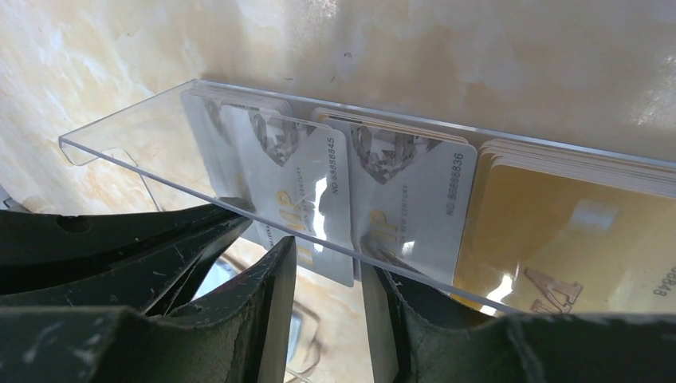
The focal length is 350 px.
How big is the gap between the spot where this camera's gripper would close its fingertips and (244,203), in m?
0.048

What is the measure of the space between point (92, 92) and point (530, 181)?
10.02 inches

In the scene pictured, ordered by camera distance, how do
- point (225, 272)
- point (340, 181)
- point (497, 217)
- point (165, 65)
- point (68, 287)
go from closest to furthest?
point (68, 287)
point (497, 217)
point (340, 181)
point (165, 65)
point (225, 272)

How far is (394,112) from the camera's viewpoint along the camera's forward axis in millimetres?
118

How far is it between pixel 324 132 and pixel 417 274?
0.058m

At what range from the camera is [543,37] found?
0.085m

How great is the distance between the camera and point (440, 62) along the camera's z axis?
0.331 ft

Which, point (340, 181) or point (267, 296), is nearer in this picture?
point (267, 296)

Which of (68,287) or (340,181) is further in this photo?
(340,181)

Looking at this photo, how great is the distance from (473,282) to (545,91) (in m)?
0.069

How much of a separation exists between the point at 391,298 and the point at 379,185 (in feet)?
0.163

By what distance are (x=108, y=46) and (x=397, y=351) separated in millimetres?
206

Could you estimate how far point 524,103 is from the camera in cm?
9.6

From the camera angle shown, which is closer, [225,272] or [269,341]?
[269,341]

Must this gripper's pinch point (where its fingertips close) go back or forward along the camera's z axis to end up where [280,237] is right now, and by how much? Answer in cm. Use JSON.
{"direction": "forward", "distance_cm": 2.3}

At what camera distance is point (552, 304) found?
0.372ft

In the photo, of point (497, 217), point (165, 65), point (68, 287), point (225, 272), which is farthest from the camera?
point (225, 272)

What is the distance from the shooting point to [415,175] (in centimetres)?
11.3

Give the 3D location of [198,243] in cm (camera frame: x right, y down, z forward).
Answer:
(-5.5, 2.0, 13.5)

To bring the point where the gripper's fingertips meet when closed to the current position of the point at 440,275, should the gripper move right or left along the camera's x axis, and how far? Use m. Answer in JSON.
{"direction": "right", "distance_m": 0.043}

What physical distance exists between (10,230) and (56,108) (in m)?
0.238

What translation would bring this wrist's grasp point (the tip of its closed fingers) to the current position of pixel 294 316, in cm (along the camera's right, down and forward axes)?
(-2.8, 6.9, 10.4)

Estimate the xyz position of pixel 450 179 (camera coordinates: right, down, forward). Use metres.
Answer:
(0.035, -0.005, 0.107)

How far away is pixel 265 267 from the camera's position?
10.3cm

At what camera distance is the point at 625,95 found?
8.3 centimetres

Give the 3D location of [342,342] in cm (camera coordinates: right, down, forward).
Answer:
(0.3, 10.7, 24.9)

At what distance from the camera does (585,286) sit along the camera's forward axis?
10.6 centimetres
